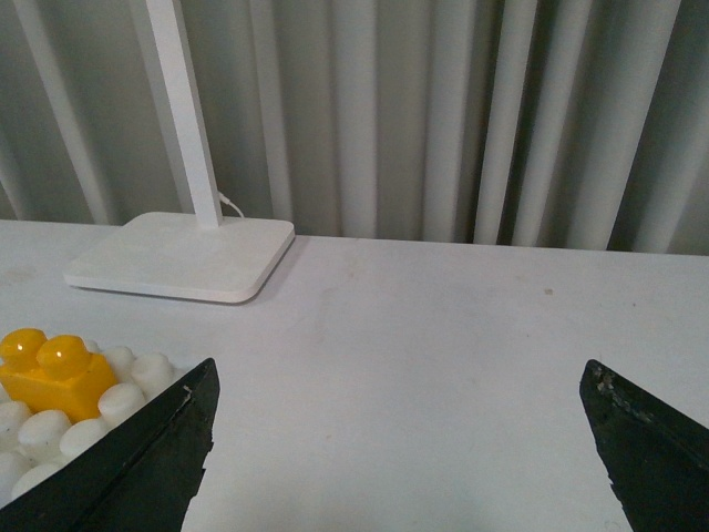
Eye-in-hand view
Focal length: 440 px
Query: Give me the range from the camera to the surface at 136,440. [m] Answer in a sentence.
Result: The image puts the surface at 136,440 at a depth of 0.072 m.
Query: If you measured from the camera, would the surface at 160,201 or the surface at 234,510 be closer? Answer in a sentence.
Result: Comparing how far the surface at 160,201 and the surface at 234,510 are from the camera, the nearer is the surface at 234,510.
Query: Work out which of the surface at 226,293 and the surface at 265,129 is closer to the camera. Answer in a sentence.
Result: Of the surface at 226,293 and the surface at 265,129, nearest the camera position is the surface at 226,293.
Query: What depth would a depth sensor at the camera report for the surface at 407,263? [m] Answer in a sentence.
Result: The surface at 407,263 appears at a camera distance of 0.488 m.
Query: what is distance of the surface at 657,149 to the camera
[m] Answer in a sentence.
Result: The surface at 657,149 lies at roughly 0.448 m from the camera.
Query: Based on this photo, what's the distance between the surface at 160,201 and the surface at 136,440? [m] Answer in a sentence.
Result: A straight line from the surface at 160,201 to the surface at 136,440 would be 0.583 m long.
Query: How long would a straight line from the surface at 226,293 to the surface at 657,149 be? [m] Answer in a sentence.
Result: distance from the surface at 226,293 to the surface at 657,149 is roughly 0.454 m
Query: Estimate how far the surface at 234,510 lies from the surface at 407,263 in the physical scene. [m] Answer in a sentence.
Result: The straight-line distance between the surface at 407,263 and the surface at 234,510 is 0.311 m.
